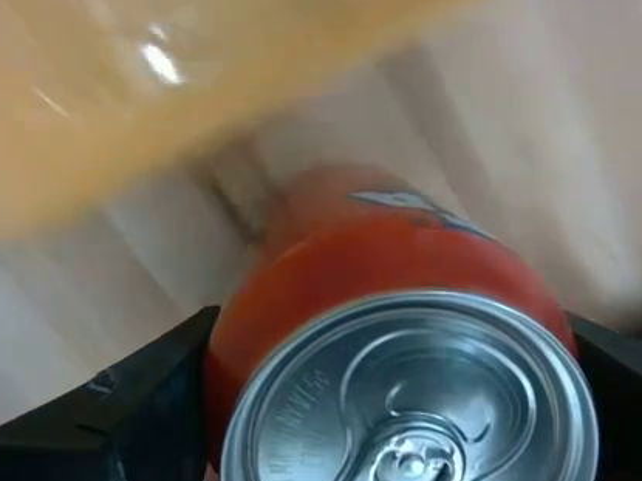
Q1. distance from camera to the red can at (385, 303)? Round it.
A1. 7 centimeters

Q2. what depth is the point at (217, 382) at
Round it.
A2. 8 centimeters

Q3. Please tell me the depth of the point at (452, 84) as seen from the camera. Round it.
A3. 19 centimeters

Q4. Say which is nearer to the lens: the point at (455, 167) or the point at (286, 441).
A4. the point at (286, 441)

